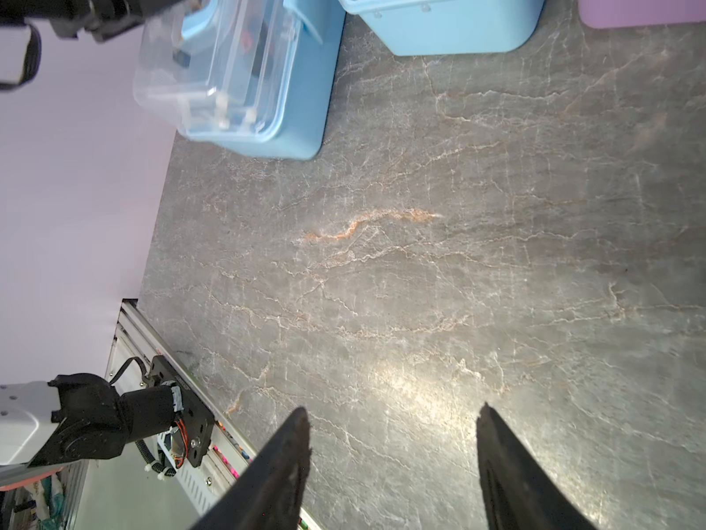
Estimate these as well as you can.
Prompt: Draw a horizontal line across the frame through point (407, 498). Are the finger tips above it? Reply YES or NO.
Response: YES.

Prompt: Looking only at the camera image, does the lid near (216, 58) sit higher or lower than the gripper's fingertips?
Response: Higher.

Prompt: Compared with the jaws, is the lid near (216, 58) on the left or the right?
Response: left

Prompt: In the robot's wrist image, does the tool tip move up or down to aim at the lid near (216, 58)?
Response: up

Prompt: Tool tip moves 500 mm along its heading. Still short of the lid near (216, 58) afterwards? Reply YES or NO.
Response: NO.

